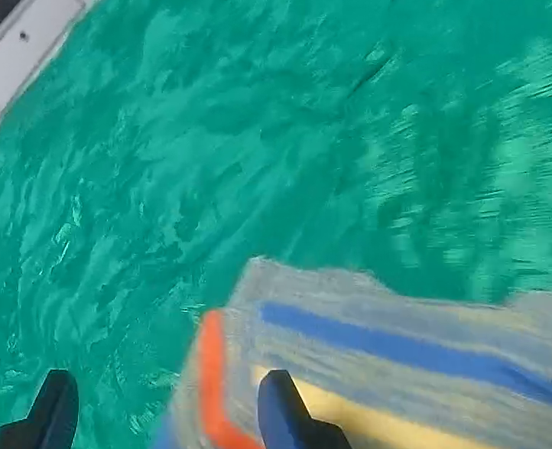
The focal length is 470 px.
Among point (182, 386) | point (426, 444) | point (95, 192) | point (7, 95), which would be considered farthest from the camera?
point (7, 95)

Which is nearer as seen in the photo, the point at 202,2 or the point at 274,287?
the point at 274,287

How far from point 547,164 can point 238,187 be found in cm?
15.5

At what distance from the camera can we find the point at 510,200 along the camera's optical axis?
16.2 cm

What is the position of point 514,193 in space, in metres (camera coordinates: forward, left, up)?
(0.163, -0.092, 0.013)

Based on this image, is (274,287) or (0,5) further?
(0,5)

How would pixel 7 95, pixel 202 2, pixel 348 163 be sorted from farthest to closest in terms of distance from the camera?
pixel 7 95 → pixel 202 2 → pixel 348 163

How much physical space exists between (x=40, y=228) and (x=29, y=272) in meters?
0.046

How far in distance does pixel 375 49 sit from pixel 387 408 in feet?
0.629

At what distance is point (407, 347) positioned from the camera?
15.3cm

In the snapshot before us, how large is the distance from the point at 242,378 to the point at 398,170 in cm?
10.8

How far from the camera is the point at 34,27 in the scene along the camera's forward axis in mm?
1623

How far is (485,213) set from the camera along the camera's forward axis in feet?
0.542

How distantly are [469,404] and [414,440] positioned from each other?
2.1 cm

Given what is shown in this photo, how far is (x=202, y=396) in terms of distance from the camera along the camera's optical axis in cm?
17.5

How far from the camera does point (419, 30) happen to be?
9.45 inches

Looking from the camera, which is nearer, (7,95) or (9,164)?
(9,164)

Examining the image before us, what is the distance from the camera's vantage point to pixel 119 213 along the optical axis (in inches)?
11.85

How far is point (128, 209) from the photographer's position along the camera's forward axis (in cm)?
29.8

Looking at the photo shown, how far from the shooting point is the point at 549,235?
147 millimetres

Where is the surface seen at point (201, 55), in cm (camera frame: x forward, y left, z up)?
(36.8, 5.6, 14.0)

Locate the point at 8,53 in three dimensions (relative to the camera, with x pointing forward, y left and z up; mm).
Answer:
(1563, 1024, 714)

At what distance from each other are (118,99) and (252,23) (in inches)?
5.96
